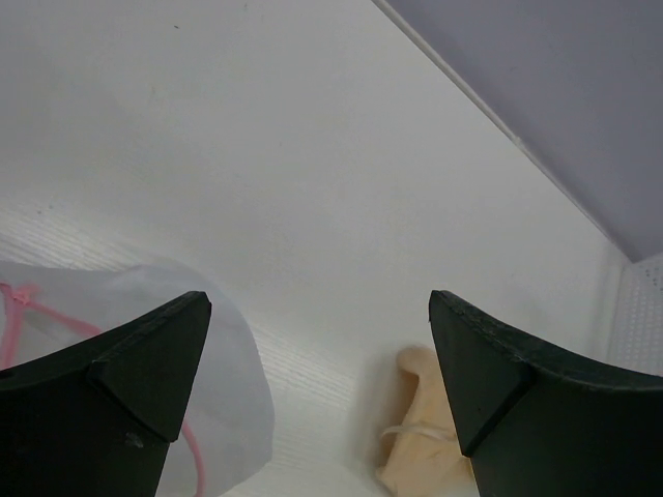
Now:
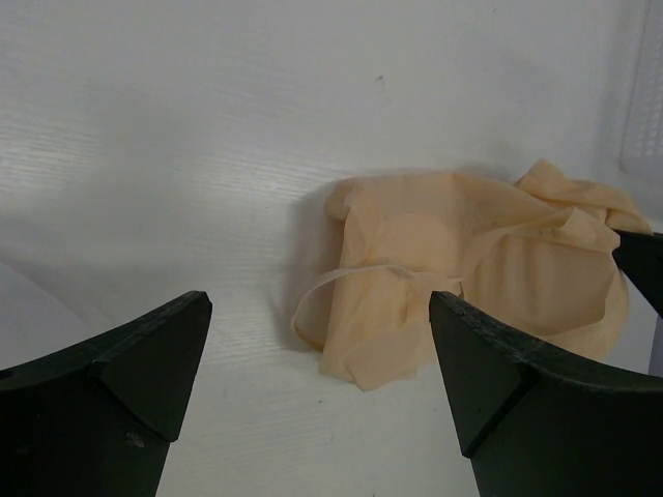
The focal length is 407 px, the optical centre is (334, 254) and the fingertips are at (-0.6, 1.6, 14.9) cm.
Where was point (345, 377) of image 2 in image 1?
[391, 488]
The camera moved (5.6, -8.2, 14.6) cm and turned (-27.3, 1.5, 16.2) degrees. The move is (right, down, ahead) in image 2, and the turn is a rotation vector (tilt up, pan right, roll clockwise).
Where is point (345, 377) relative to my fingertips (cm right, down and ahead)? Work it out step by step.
In image 1: (391, 488)
Lens distortion: small
With the camera's turn undone = (391, 488) rotated by (27.3, -1.5, -16.2) degrees = (403, 255)
Shift in y = 255 − 377 = -122 px
Pixels from centre = 255 − 254 = 1 px
Depth = (focal length × move down − pixels from centre × move ahead) / shift = (407 × (-8.2) − 1 × 14.6) / (-122) = (-3337.4 − 14.6) / (-122) = -3352 / (-122) = 27.5 cm
Right of the camera = (x − centre x) × depth / focal length = (345 − 334) × 27.5 / 407 = 0.7 cm
Down from the camera = (y − centre y) × depth / focal length = (377 − 254) × 27.5 / 407 = 8.3 cm
From the fingertips = (right, down, depth) − fingertips = (0.7, 8.3, 27.5) − (-0.6, 1.6, 14.9) = (1.3, 6.7, 12.6) cm
Would the fingertips close on that exact spot? no
